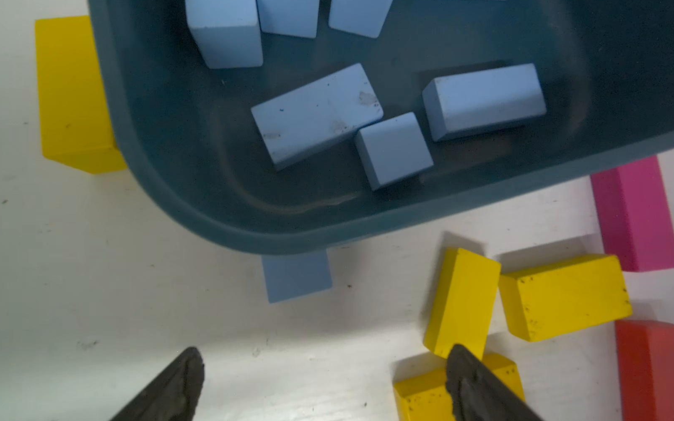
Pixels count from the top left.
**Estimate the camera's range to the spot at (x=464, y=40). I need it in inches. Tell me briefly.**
7 inches, roughly.

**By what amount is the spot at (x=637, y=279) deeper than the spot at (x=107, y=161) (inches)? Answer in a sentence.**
The spot at (x=637, y=279) is 2 inches farther back.

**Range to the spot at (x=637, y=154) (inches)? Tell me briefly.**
4 inches from the camera.

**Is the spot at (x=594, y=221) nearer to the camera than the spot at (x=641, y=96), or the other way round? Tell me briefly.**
The spot at (x=641, y=96).

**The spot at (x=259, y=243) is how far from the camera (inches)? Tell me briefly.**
3 inches, roughly.

